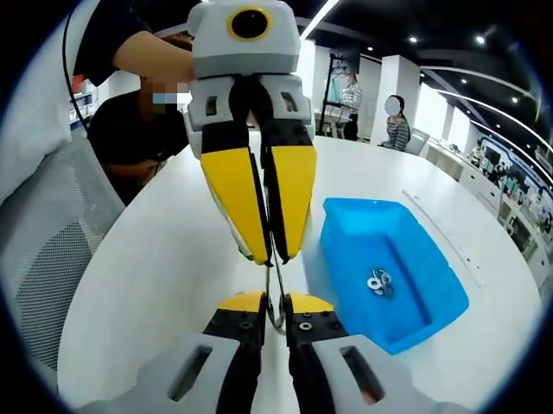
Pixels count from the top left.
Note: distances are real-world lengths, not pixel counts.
Operator: Find the distance between point (347, 297) and point (395, 152).
Robot: 32.8 in
Operator: Which has the larger depth value, point (235, 275) or point (378, 121)?
Robot: point (378, 121)
Operator: Depth check: which is nearer the camera, point (184, 328) or point (320, 338)?
Robot: point (320, 338)
Operator: please estimate depth for point (396, 124)
Robot: 59.4 in
Operator: Which is farther out, point (347, 297) or point (395, 152)?
Robot: point (395, 152)
Operator: How far off is point (184, 328) from point (235, 275)?
Robot: 2.9 in
